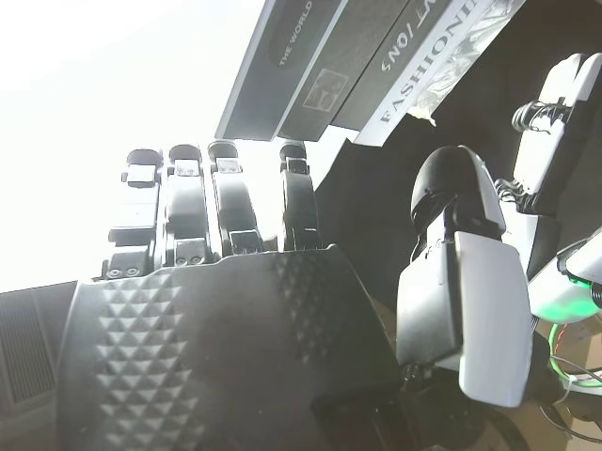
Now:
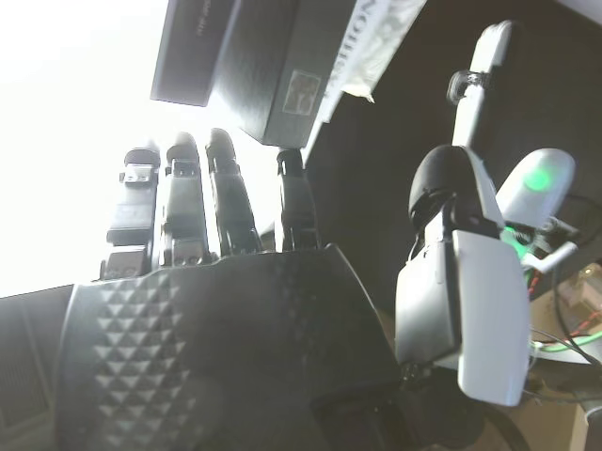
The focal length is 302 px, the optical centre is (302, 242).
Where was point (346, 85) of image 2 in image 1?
[412, 107]
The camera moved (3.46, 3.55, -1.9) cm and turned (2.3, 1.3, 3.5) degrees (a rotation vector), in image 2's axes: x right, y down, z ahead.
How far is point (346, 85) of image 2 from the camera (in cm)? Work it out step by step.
In image 1: (412, 107)
Lens distortion: small
Corrected for the turn = (412, 107) rotated by (-2.3, -1.3, -3.5) degrees = (395, 116)
Shift in x = 395 − 346 = 49 px
Pixels from centre = 395 − 302 = 93 px
Depth = (focal length × move right − pixels from centre × move ahead) / shift = (302 × 3.46 − 93 × (-1.9)) / 49 = (1044.92 − (-176.7)) / 49 = 1221.62 / 49 = 24.9 cm
